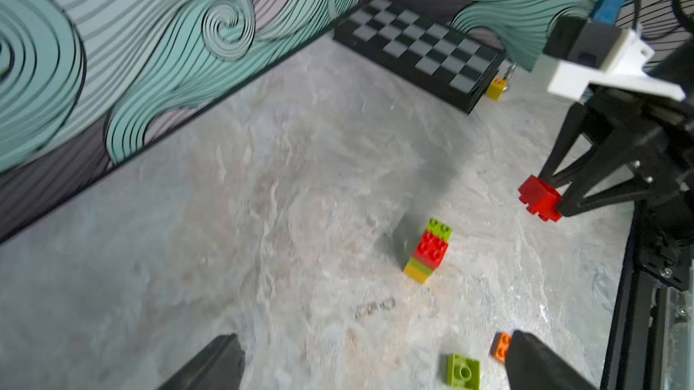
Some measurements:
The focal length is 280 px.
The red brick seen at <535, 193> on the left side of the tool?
no
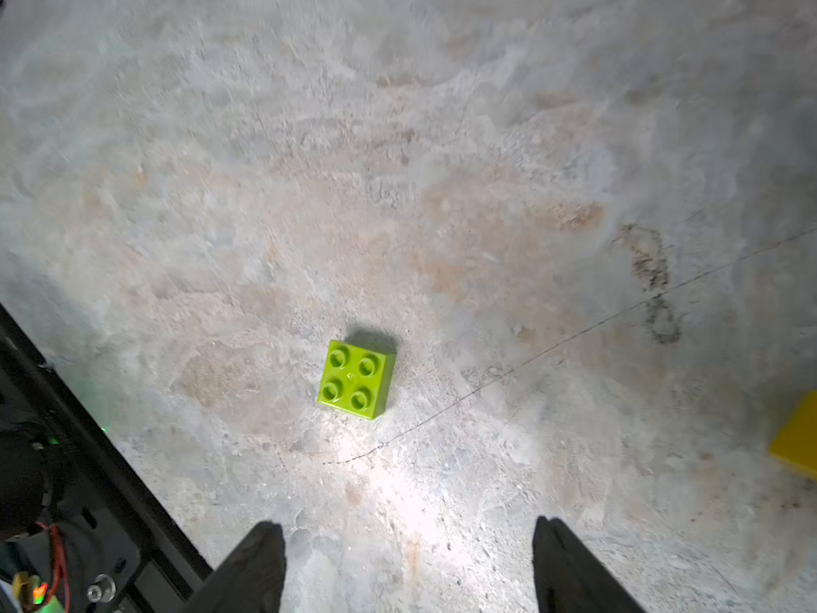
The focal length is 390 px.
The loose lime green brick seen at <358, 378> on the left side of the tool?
yes
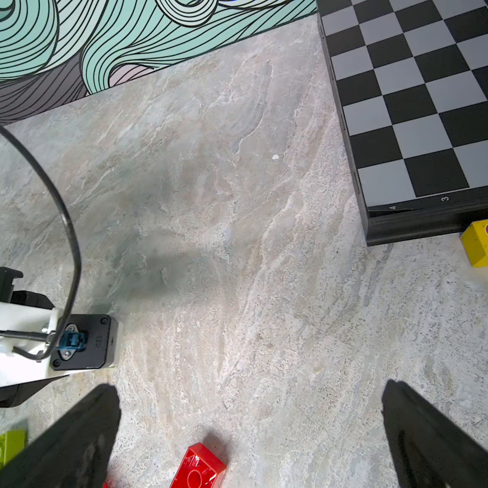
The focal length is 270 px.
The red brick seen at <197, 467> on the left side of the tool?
yes
